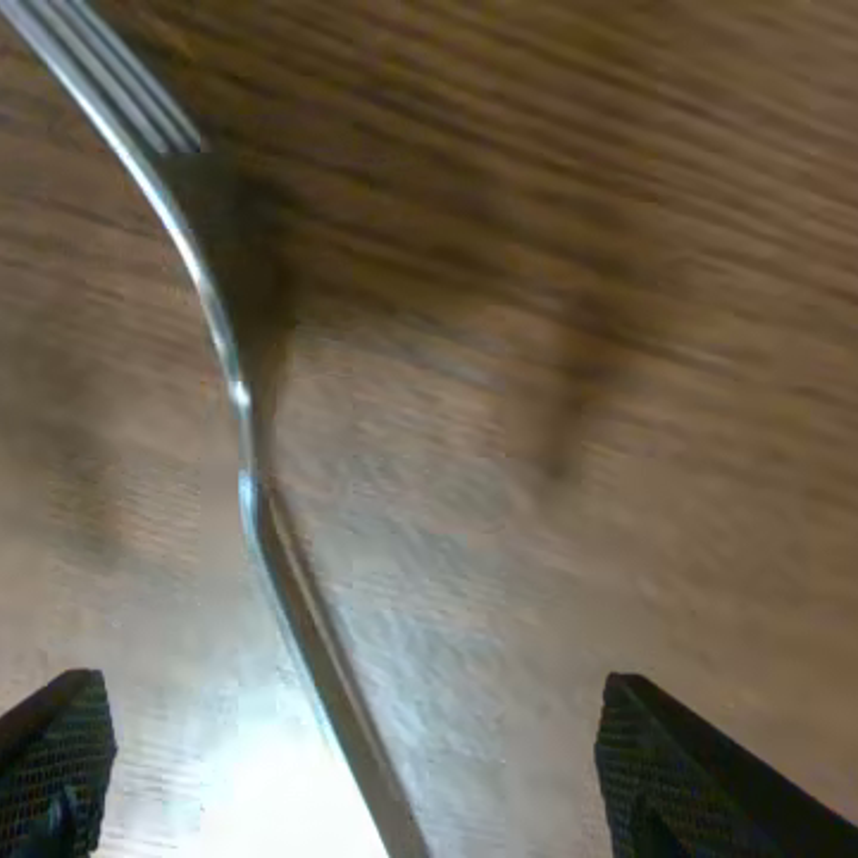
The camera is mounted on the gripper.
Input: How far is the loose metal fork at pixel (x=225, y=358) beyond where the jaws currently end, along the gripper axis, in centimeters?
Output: 2.9 centimeters.
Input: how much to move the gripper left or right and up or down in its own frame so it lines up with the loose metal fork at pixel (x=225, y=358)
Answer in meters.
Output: Left: 0.017 meters / up: 0.035 meters.
